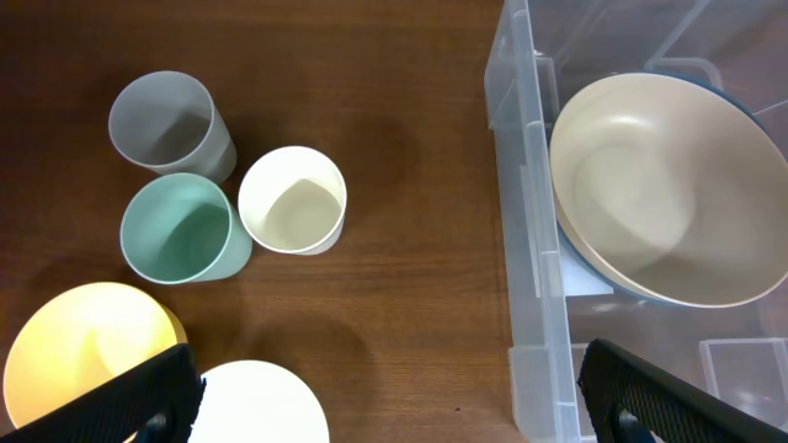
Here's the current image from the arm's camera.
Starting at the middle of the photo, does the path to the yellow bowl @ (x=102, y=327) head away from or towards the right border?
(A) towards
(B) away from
B
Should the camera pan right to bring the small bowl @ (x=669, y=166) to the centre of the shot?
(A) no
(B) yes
B
